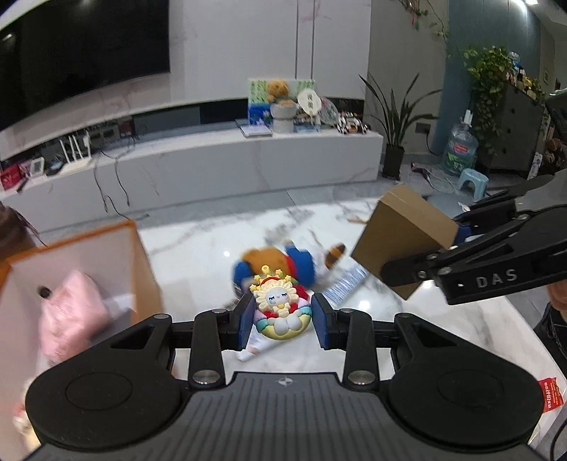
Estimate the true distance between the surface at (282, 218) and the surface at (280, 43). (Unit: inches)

50.1 in

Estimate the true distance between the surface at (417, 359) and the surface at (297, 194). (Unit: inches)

55.5 in

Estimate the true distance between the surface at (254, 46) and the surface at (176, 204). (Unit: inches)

38.7 in

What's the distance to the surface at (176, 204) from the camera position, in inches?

52.6 in

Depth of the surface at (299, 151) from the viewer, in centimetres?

138.2 cm

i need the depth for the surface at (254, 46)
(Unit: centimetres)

118.4 cm

